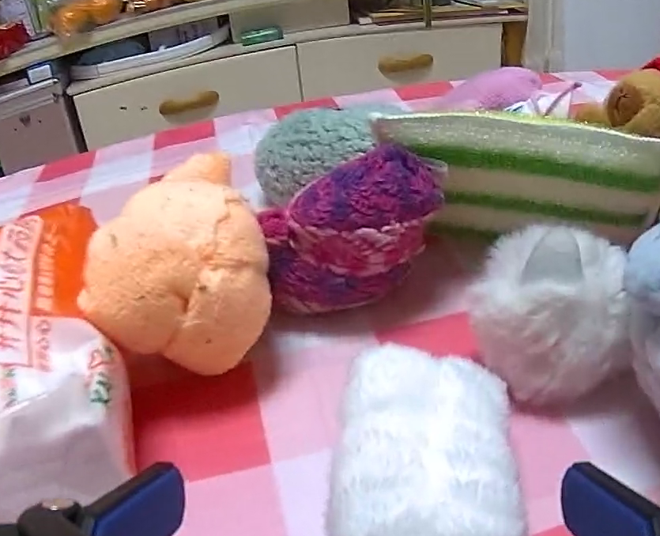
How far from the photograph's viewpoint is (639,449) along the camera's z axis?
0.598 ft

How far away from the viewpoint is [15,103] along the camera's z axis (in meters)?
1.180

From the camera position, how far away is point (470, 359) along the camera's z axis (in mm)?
233

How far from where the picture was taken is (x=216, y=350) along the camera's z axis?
0.676ft

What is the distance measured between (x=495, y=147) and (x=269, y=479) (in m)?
0.154

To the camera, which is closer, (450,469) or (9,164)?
(450,469)

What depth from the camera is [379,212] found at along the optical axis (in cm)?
22.3

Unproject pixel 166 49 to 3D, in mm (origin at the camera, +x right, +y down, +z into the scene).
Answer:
(-380, -508, 1271)

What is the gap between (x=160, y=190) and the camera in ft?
0.689

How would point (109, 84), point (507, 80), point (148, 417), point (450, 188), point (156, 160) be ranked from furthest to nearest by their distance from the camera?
point (109, 84) → point (156, 160) → point (507, 80) → point (450, 188) → point (148, 417)

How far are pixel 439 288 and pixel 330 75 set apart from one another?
3.875 ft

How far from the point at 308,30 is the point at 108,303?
4.180 feet

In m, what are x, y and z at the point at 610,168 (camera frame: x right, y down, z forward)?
(0.111, -0.042, 0.218)

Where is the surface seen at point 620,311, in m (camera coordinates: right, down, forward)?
(0.096, 0.013, 0.181)

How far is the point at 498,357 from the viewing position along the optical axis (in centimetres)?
19.8

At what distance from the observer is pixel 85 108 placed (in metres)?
1.243

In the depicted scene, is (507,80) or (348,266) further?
(507,80)

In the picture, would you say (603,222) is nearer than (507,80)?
Yes

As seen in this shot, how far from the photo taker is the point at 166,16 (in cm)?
120.0

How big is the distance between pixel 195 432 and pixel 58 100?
1.229m

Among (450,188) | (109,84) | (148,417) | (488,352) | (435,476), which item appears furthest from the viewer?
(109,84)

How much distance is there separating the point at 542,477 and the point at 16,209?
1.337ft

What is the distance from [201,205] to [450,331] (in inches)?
4.56
